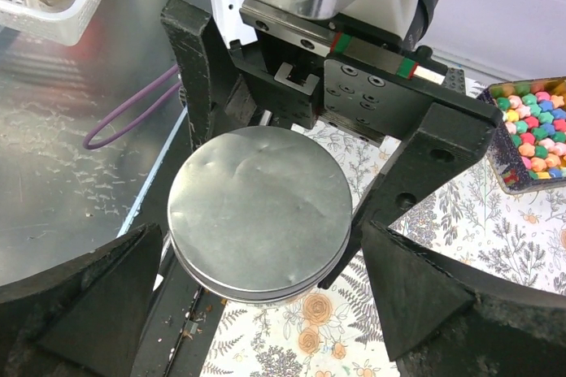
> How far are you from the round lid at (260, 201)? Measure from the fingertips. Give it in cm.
1.3 centimeters.
